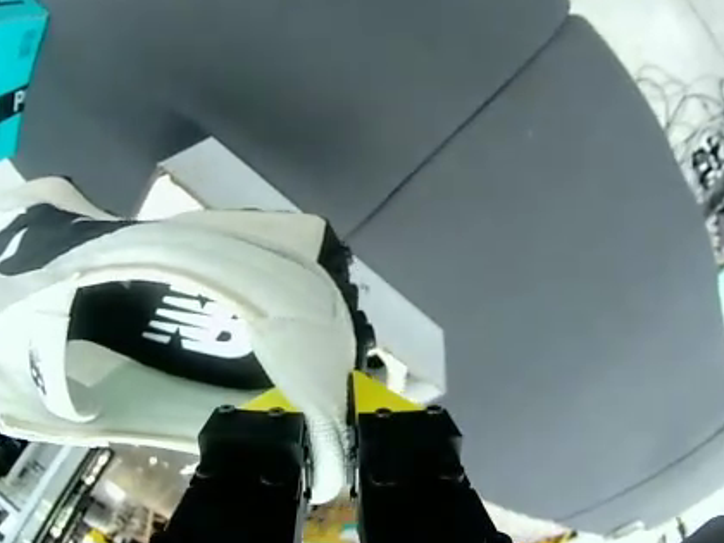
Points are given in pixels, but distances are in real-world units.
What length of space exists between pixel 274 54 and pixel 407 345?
1.100ft

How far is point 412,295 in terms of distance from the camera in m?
0.441

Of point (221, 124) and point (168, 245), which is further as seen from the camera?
point (221, 124)

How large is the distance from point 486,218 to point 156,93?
1.326 ft

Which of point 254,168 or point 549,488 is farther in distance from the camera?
point 549,488

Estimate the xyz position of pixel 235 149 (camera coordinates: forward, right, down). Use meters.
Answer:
(0.367, -0.139, -0.134)

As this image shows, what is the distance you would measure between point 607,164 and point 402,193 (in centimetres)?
23.7

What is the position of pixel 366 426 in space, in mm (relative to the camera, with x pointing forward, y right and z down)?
(84, 2, 38)

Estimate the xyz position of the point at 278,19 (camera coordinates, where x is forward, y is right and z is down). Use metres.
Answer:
(0.287, -0.078, -0.244)

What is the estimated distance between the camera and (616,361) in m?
0.468

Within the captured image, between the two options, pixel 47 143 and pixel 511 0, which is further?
pixel 47 143

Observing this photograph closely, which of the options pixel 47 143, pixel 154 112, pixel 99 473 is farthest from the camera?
pixel 99 473

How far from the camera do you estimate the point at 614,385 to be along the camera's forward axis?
0.497 m

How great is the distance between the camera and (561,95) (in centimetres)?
29.3

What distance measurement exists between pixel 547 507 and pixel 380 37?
1165 mm

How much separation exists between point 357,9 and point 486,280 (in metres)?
0.326

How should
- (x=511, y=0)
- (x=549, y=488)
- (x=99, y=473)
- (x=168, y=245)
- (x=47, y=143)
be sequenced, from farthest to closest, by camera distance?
(x=99, y=473) → (x=549, y=488) → (x=47, y=143) → (x=511, y=0) → (x=168, y=245)

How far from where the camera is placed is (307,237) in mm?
154

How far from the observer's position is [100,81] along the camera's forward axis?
33.1 cm

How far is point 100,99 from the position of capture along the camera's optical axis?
1.131ft

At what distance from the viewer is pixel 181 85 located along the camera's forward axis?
13.02 inches

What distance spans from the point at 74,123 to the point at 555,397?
854 millimetres

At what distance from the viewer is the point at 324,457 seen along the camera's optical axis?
0.095 meters
